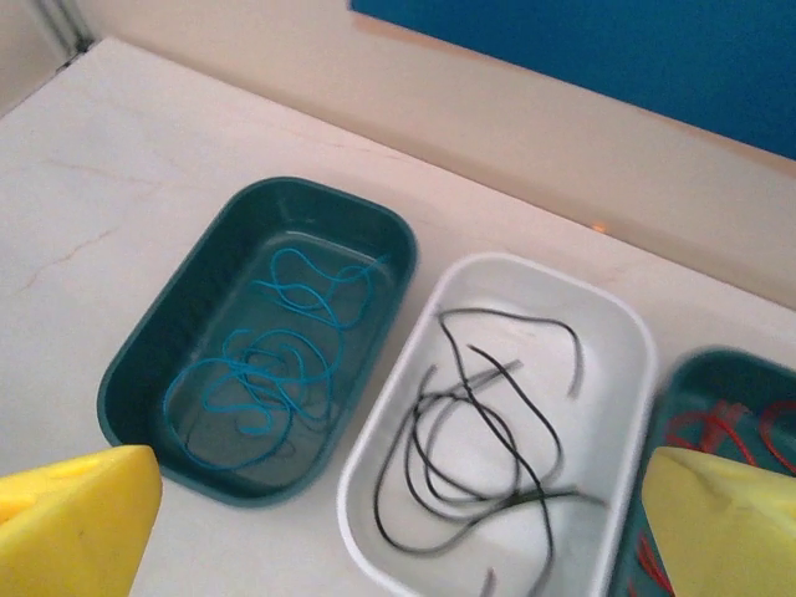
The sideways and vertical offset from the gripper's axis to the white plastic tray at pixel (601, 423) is 15cm to the right and 18cm down.
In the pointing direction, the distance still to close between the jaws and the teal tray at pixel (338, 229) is 35cm.
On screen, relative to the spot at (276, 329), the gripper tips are lower.
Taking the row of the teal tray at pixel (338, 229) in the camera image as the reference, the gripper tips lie below it.
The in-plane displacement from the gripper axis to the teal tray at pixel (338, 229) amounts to 6cm to the left and 7cm down.
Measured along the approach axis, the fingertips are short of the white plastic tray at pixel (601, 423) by 22cm.
